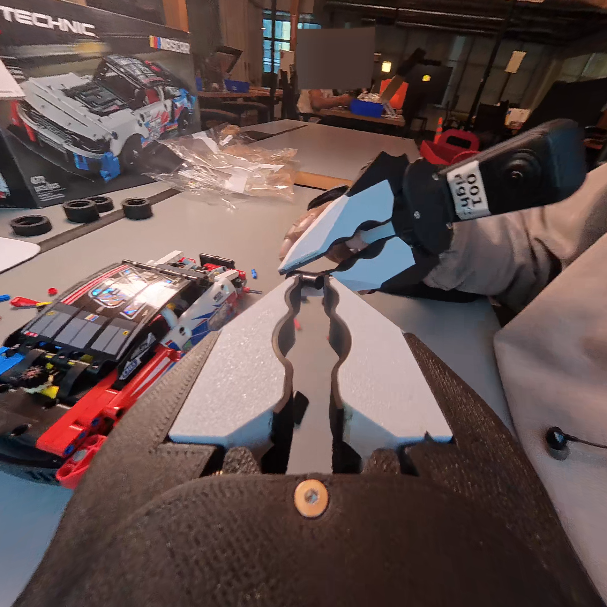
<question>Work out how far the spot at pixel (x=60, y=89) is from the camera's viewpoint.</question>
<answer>Approximately 44.5 centimeters.</answer>
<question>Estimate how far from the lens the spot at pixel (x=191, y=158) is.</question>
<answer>About 58.1 centimeters from the camera.</answer>
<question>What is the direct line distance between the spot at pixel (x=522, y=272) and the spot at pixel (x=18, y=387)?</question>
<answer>Estimated: 48.8 centimeters.</answer>
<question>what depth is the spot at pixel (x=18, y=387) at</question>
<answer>Looks like 17.3 centimeters.</answer>
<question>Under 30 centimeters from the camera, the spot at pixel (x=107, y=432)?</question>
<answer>yes</answer>
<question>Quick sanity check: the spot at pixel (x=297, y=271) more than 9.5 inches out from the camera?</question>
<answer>no</answer>
